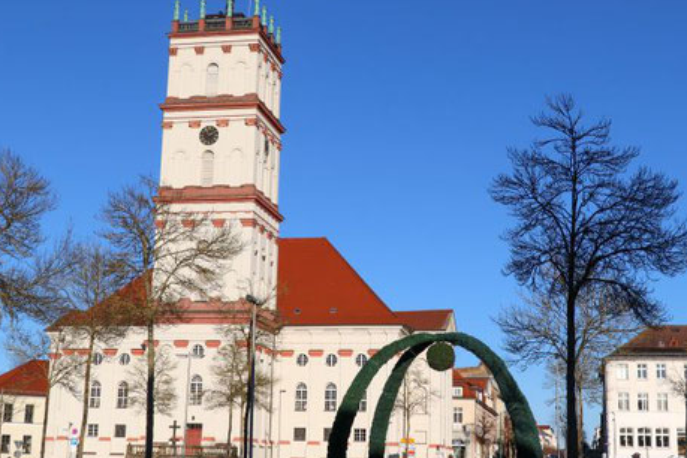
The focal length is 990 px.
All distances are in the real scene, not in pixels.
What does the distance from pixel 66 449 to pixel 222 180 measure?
2331cm

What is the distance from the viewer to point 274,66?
262ft

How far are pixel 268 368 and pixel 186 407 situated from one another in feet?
40.6

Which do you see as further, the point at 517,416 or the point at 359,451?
the point at 359,451

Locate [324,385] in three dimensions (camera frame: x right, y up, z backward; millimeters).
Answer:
(-1525, -12285, -77763)

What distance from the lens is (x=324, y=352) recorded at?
78.6 metres

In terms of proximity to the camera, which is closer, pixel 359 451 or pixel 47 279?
pixel 47 279

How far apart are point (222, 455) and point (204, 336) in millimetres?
13202

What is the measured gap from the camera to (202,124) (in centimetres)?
7493

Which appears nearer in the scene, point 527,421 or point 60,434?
point 527,421

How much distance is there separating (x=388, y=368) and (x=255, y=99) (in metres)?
23.3

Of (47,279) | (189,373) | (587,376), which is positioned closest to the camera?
(47,279)

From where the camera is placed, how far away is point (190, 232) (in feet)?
126

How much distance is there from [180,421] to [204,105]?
77.1ft

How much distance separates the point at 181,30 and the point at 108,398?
28925 millimetres

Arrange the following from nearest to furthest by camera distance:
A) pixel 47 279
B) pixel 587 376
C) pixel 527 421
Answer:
pixel 47 279 → pixel 527 421 → pixel 587 376

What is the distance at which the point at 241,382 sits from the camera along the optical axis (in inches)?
2253

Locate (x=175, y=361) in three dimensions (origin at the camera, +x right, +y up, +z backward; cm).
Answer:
(-1245, -984, -7383)

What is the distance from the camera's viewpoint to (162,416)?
7332 cm

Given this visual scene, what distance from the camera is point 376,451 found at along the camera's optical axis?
150 ft

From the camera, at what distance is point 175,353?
73641mm

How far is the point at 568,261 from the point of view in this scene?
2787 cm

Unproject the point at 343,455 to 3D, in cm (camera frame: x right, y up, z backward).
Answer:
(0, -986, -4304)
